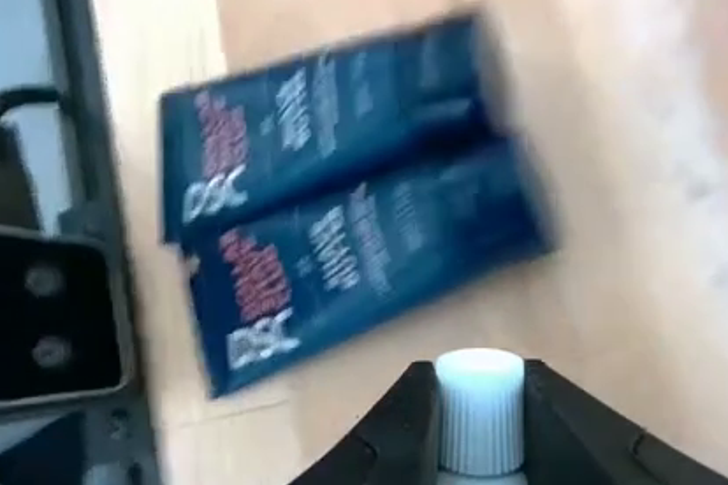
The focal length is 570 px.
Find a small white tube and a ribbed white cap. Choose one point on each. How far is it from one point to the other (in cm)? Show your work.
Small white tube: at (479, 443), depth ~ 9.2 cm
Ribbed white cap: at (479, 399), depth ~ 9.3 cm
Difference across the image ~ 0.7 cm
Depth difference = 9.3 - 9.2 = 0.1 cm
Total distance = sqrt(difference across the image**2 + depth difference**2) = sqrt(0.7**2 + 0.1**2) = 0.7 cm
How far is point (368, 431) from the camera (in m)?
0.075
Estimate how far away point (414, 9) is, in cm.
14.8
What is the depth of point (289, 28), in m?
0.158
